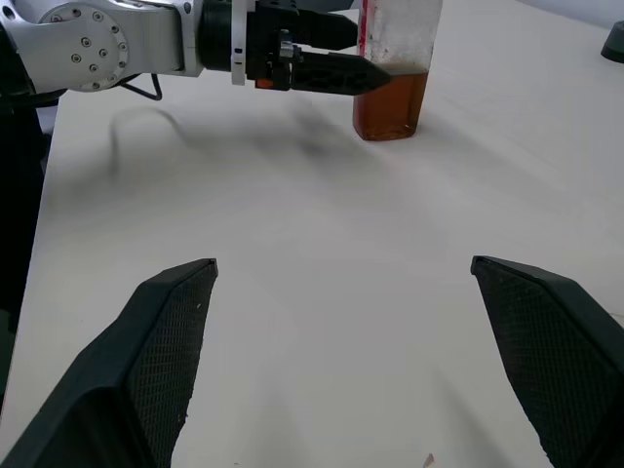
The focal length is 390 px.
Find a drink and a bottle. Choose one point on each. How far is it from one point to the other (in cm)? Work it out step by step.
Drink: pixel (386, 112), depth ≈ 33.0 cm
Bottle: pixel (397, 28), depth ≈ 29.2 cm
Difference across the image ≈ 5.3 cm
Depth difference = 33.0 - 29.2 = 3.8 cm
Straight-line distance = √(difference across the image² + depth difference²) = √(5.3² + 3.8²) = 6.5 cm
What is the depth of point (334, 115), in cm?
37.6
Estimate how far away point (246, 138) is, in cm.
34.3
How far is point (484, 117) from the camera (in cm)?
37.1
